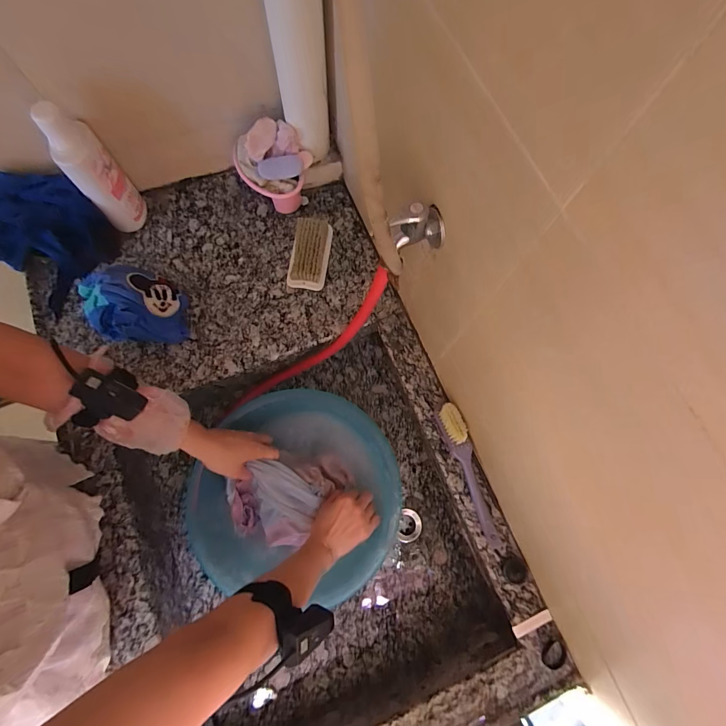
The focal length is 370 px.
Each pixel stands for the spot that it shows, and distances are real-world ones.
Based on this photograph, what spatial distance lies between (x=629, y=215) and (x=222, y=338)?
582 millimetres

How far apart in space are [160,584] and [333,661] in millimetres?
331

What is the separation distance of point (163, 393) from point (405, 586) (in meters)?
0.552

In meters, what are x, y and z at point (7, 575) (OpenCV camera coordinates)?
(-0.267, 0.160, 0.276)

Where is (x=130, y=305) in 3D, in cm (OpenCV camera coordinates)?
(-34.6, -8.5, 54.8)

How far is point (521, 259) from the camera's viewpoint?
0.309 metres

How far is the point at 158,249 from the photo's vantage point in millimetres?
677

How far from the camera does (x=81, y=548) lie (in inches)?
17.41

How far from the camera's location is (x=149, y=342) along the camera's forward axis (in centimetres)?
62.4

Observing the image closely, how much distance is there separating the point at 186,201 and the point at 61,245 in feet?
0.727

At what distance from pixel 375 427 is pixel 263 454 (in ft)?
0.637

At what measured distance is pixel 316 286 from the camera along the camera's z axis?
66.3 cm

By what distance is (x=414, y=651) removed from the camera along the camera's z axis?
2.189 feet

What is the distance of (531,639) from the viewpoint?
536 mm

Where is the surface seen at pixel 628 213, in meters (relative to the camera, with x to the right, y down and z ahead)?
(0.153, -0.086, 0.213)

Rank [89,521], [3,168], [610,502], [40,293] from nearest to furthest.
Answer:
[610,502]
[89,521]
[3,168]
[40,293]

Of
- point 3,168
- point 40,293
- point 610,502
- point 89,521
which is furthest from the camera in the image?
point 40,293

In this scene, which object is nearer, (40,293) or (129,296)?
(129,296)

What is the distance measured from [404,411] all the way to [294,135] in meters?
0.556

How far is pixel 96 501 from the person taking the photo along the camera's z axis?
520 millimetres

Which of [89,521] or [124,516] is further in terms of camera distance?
[124,516]

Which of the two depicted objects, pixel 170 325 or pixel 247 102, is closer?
pixel 170 325

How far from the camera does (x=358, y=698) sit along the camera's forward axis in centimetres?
62.9
